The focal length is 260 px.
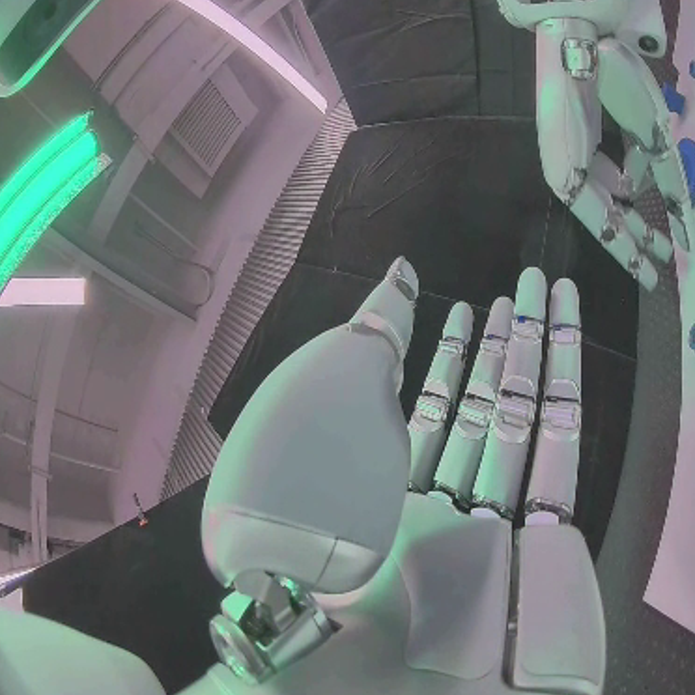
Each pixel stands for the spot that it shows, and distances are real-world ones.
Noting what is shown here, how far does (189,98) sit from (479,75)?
190.5 cm

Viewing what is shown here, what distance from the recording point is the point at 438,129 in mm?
1026

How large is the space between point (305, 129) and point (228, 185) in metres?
0.695

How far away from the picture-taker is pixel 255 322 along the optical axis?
1312mm

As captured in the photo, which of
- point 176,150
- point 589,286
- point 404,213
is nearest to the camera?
point 589,286

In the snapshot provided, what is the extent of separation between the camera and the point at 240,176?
5.714 feet

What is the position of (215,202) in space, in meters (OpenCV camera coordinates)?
(-1.021, -0.867, 1.711)

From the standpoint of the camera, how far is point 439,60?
80.4 centimetres

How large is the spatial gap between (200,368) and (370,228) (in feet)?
4.142

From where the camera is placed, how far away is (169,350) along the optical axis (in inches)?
62.45

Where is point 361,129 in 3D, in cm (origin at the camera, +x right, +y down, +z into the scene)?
(6.0, -106.7, 135.4)

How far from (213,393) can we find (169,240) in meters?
1.039

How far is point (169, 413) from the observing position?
1.484 m

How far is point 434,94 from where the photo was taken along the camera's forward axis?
95.6 cm

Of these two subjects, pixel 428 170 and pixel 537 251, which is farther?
pixel 428 170

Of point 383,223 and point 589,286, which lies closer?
point 589,286

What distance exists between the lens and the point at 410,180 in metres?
1.015

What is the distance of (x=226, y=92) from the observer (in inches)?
59.86

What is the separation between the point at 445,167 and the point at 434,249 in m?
0.360

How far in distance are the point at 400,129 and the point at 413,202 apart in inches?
19.66

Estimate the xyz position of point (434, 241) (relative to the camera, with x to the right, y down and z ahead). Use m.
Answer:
(0.310, -0.308, 0.858)

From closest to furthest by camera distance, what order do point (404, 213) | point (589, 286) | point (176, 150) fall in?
point (589, 286) → point (404, 213) → point (176, 150)

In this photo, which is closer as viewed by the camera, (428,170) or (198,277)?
(428,170)
